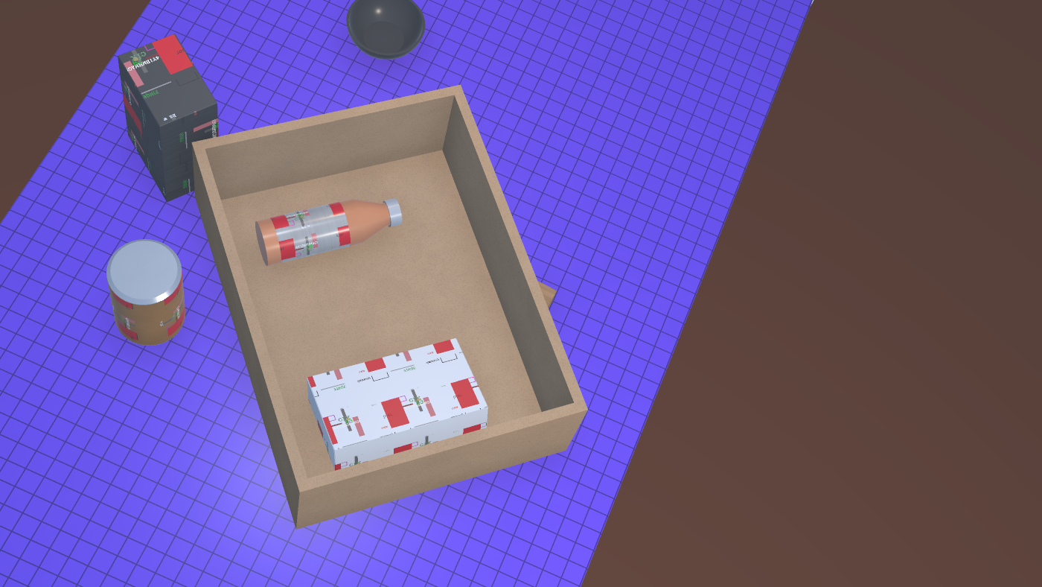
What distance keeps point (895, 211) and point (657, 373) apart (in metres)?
1.424

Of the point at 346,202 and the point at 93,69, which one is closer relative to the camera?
the point at 346,202

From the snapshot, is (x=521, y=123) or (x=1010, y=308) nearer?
(x=521, y=123)

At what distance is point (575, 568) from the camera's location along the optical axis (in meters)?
1.585

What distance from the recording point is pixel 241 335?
62.83 inches

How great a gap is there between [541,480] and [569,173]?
0.382m

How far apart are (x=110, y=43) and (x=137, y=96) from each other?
1.354m

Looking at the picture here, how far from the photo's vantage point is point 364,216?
1668 millimetres

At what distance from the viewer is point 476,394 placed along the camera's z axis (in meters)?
1.586

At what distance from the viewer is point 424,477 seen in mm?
1547

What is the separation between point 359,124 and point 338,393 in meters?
0.300

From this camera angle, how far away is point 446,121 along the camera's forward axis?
171.9 centimetres

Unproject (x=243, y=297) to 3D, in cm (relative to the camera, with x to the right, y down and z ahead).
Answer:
(-27.8, 0.4, 152.7)

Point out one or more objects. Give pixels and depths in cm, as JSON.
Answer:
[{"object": "bottle", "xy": [324, 229], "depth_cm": 165.3}, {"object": "box", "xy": [396, 403], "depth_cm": 157.2}]

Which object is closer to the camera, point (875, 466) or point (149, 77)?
point (149, 77)

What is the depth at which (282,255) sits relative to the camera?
1.647 meters

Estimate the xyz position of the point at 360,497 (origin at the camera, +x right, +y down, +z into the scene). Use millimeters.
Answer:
(-162, 205, 1532)

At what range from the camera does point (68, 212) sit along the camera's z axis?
65.70 inches
